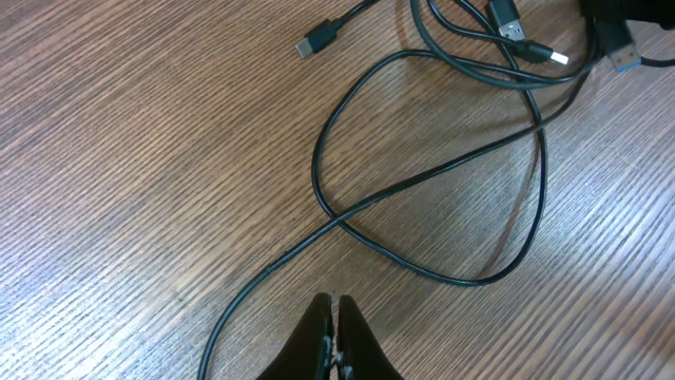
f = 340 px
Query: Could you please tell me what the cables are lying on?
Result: A wood-grain surface
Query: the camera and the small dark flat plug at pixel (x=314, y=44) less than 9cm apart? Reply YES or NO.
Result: NO
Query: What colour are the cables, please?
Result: Black
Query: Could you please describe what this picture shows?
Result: Black cables with USB-style connectors lie loosely looped on a brown wood-grain surface, with the dark tips of a gripper visible at the bottom edge.
